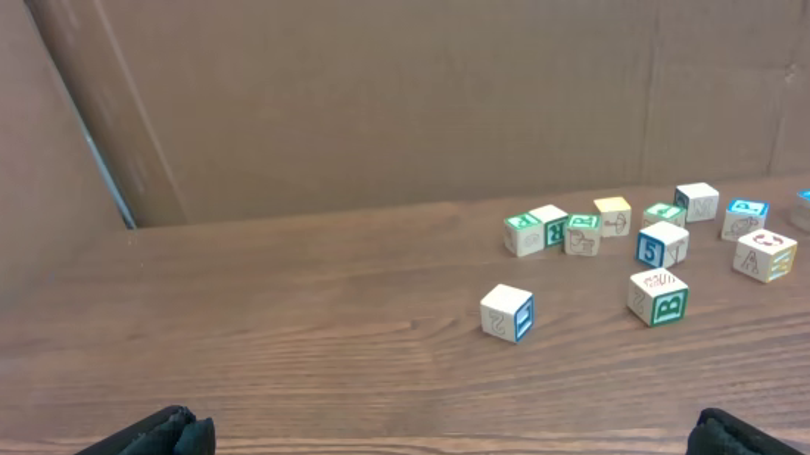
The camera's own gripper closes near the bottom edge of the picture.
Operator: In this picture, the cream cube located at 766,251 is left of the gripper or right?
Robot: right
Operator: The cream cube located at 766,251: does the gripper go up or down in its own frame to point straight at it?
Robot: down
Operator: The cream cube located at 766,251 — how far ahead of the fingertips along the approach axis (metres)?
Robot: 0.278 meters
